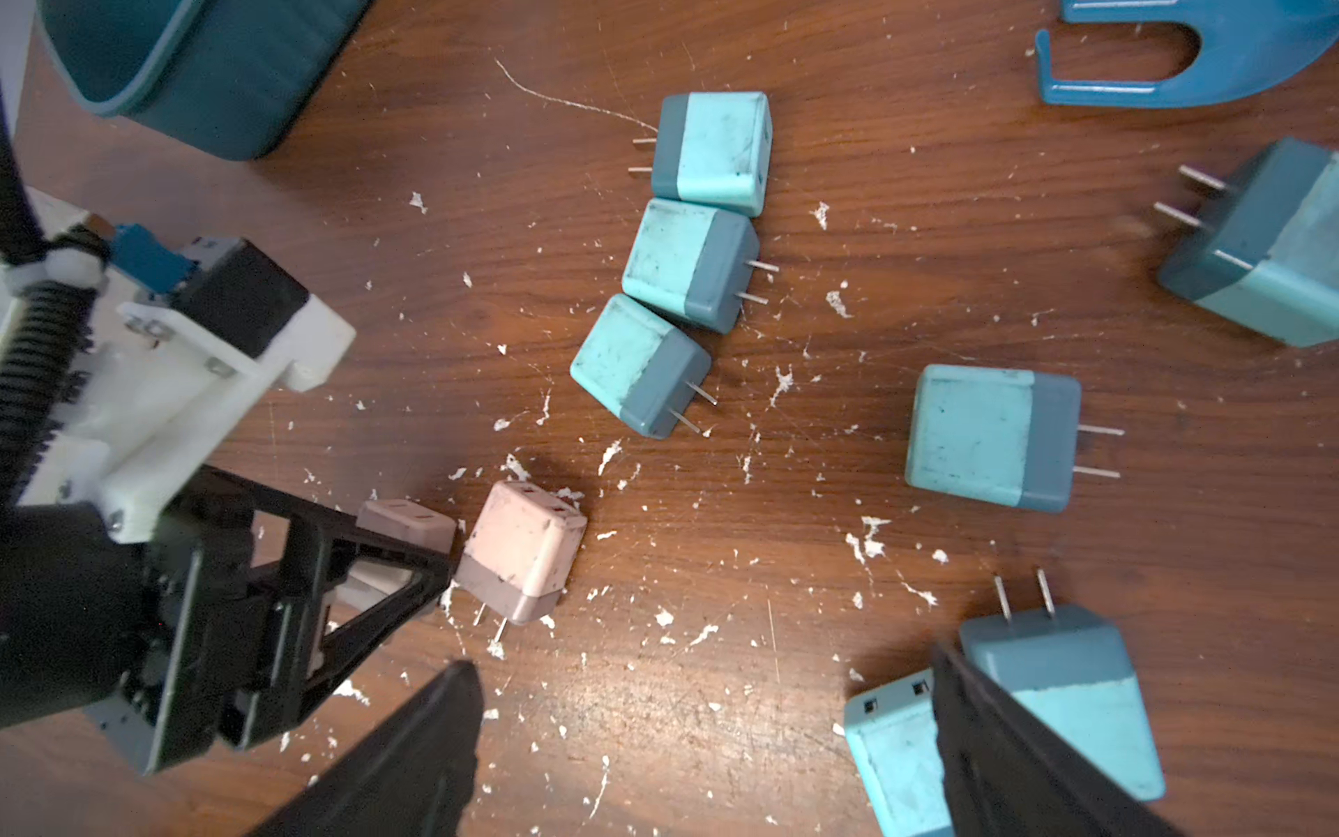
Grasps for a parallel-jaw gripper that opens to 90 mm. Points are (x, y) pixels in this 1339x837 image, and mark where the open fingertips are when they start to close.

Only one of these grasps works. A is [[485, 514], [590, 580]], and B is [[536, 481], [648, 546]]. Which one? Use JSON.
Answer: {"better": "A", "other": "finger_hits_object"}

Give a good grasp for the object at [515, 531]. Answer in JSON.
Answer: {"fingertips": [[547, 465], [549, 626]]}

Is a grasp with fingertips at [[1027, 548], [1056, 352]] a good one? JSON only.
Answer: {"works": true}

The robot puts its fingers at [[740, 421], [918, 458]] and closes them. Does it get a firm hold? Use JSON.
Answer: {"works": false, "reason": "finger_hits_object"}

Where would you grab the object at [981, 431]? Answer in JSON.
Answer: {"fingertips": [[875, 423], [1087, 455]]}

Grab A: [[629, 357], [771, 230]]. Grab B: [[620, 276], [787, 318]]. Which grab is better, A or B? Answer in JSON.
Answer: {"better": "B", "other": "finger_hits_object"}

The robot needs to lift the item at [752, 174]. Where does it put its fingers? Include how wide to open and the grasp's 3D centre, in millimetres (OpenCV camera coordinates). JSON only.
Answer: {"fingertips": [[616, 276], [782, 340]], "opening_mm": 84, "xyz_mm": [4, -48, 210]}

